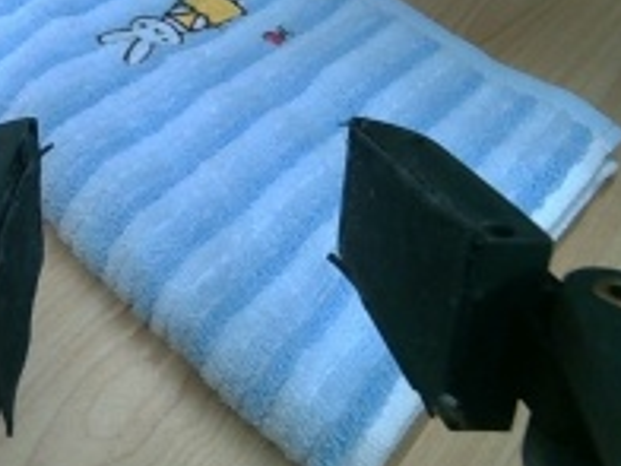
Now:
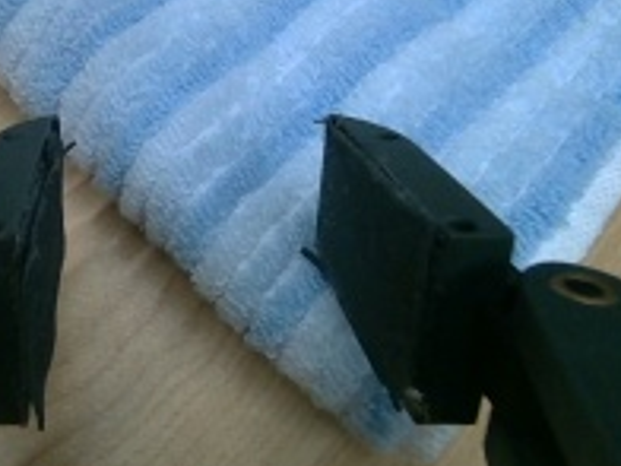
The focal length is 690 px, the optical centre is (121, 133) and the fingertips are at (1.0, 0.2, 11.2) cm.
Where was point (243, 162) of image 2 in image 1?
[230, 294]
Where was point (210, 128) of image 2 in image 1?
[208, 271]
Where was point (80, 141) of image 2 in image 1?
[121, 282]
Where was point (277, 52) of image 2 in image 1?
[252, 215]
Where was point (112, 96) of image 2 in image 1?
[142, 252]
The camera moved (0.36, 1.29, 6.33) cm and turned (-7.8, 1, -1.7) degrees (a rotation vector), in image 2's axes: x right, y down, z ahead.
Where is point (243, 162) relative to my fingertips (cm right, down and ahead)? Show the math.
Same point in image 1: (230, 294)
Lens distortion: small
With the camera's turn undone = (230, 294) rotated by (7.8, -1, 1.7) degrees = (212, 200)
Parallax in y = 200 - 162 = 38 px
Pixels from centre = 200 - 133 = 67 px
Depth = (focal length × move down - pixels from centre × move ahead) / parallax = (690 × 1.29 - 67 × 6.33) / 38 = (890.1 - 424.11) / 38 = 465.99 / 38 = 12.3 cm
Right of the camera = (x - centre x) × depth / focal length = (243 - 121) × 12.3 / 690 = 2.2 cm
Down from the camera = (y - centre y) × depth / focal length = (162 - 133) × 12.3 / 690 = 0.5 cm
Offset = (right, down, depth) - fingertips = (2.2, 0.5, 12.3) - (1.0, 0.2, 11.2) = (1.2, 0.3, 1.1) cm
Between the fingers? maybe
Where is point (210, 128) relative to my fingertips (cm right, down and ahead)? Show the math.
Same point in image 1: (208, 271)
Lens distortion: small
With the camera's turn undone = (208, 271) rotated by (7.8, -1, 1.7) degrees = (192, 177)
Parallax in y = 177 - 128 = 49 px
Pixels from centre = 177 - 133 = 44 px
Depth = (focal length × move down - pixels from centre × move ahead) / parallax = (690 × 1.29 - 44 × 6.33) / 49 = (890.1 - 278.52) / 49 = 611.58 / 49 = 12.5 cm
Right of the camera = (x - centre x) × depth / focal length = (210 - 121) × 12.5 / 690 = 1.6 cm
Down from the camera = (y - centre y) × depth / focal length = (128 - 133) × 12.5 / 690 = -0.1 cm
Offset = (right, down, depth) - fingertips = (1.6, -0.1, 12.5) - (1.0, 0.2, 11.2) = (0.6, -0.3, 1.3) cm
Between the fingers? maybe
